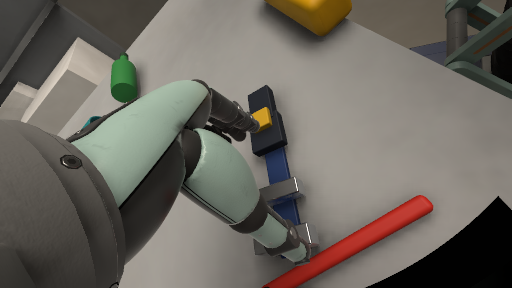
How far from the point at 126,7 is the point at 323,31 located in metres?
4.612

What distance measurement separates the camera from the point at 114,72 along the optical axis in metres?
0.666

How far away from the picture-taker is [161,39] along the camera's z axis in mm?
754

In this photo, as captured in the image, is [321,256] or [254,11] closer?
[321,256]

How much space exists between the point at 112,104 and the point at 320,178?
2.611 feet

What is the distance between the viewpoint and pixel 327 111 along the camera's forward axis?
283 mm

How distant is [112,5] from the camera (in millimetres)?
3667

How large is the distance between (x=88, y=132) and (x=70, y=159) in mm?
25

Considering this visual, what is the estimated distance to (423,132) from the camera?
8.43 inches

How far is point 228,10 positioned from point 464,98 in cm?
51.7

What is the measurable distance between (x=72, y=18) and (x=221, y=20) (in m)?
2.785

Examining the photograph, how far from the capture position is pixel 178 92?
0.104 m

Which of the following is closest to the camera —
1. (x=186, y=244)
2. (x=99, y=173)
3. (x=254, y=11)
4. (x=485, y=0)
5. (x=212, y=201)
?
(x=99, y=173)

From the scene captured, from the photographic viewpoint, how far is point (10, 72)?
247.9 cm

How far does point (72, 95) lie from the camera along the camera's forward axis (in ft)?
7.087

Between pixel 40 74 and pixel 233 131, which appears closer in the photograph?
pixel 233 131

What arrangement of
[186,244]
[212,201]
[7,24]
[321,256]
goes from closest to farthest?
[212,201], [321,256], [186,244], [7,24]

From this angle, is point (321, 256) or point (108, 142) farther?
point (321, 256)

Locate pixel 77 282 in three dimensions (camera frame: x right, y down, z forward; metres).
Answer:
(-0.031, 0.024, 0.039)

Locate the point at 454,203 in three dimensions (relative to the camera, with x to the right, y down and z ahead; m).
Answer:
(0.160, 0.048, 0.182)

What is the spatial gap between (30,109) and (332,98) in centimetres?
325.6

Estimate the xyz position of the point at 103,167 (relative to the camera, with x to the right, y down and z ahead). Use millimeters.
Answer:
(-39, 6, 58)

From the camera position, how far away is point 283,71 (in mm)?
357
